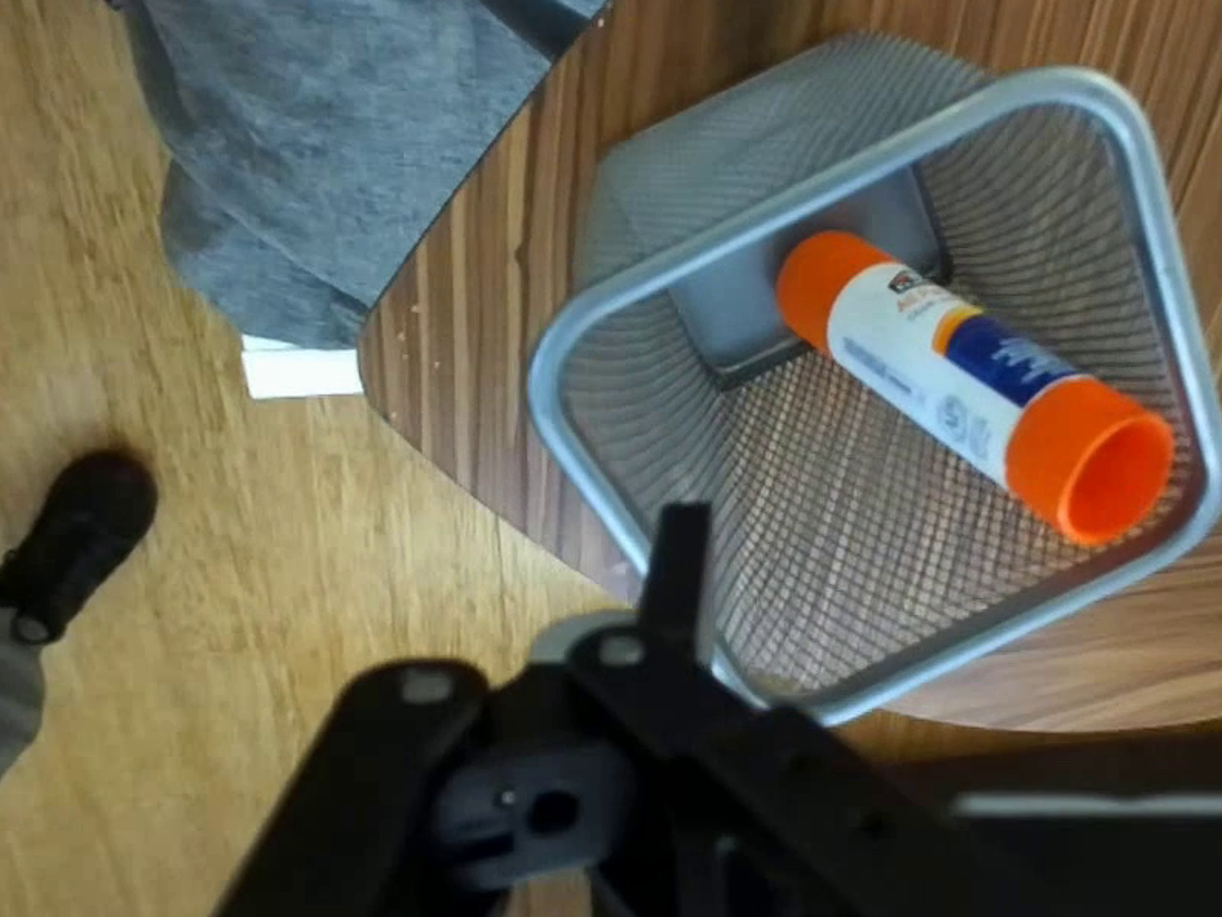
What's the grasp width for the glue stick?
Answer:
Roughly 1.0 inches.
